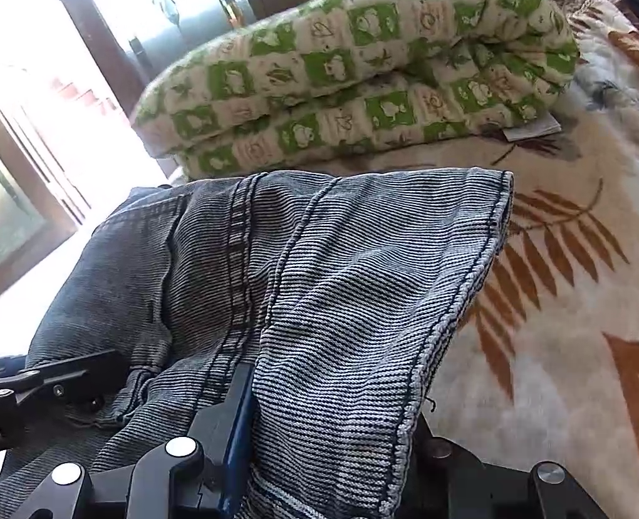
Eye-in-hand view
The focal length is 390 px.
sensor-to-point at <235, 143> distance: 15.1 inches
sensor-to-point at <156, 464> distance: 2.6 inches
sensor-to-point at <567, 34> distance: 10.0 inches
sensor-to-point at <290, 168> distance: 15.8 inches
